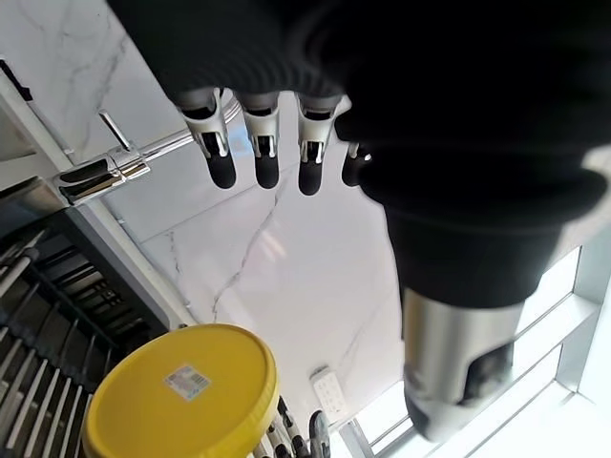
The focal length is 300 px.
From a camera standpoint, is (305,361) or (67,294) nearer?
(67,294)

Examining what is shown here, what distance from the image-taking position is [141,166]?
0.393 meters

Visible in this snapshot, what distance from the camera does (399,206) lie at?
0.209 ft

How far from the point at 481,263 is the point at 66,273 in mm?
464

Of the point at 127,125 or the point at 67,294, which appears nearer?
the point at 67,294

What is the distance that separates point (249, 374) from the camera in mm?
312

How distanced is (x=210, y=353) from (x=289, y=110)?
0.471 metres

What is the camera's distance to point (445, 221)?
2.37 inches

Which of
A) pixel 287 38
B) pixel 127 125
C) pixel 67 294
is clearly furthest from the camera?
pixel 127 125

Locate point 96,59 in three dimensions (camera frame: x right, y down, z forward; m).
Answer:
(-0.318, -0.276, 0.447)

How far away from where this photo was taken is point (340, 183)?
27.41 inches

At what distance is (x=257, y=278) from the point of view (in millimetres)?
685

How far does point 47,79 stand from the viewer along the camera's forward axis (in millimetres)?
429

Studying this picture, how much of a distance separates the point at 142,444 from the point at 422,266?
0.977ft

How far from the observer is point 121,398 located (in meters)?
0.296

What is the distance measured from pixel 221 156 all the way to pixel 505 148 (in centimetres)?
13.1

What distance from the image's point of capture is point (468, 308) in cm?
7.0

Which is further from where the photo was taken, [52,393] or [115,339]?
[115,339]

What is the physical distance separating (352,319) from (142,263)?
0.572 m

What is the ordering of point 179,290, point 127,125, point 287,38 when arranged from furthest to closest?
1. point 179,290
2. point 127,125
3. point 287,38

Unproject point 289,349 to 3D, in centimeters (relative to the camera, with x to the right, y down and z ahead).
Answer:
(-5.4, 28.5, 80.2)

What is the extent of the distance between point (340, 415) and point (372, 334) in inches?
11.28

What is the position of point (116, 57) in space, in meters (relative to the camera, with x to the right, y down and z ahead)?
(-0.293, -0.284, 0.456)
